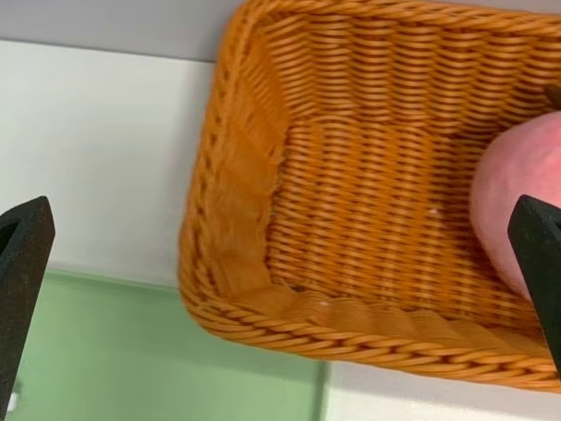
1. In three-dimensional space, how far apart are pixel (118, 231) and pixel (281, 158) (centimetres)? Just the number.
11.5
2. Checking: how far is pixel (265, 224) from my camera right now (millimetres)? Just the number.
367
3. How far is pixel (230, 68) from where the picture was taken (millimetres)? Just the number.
322
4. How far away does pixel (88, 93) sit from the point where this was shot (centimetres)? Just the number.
41.5
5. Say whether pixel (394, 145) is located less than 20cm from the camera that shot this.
Nope
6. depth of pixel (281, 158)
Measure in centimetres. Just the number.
38.9
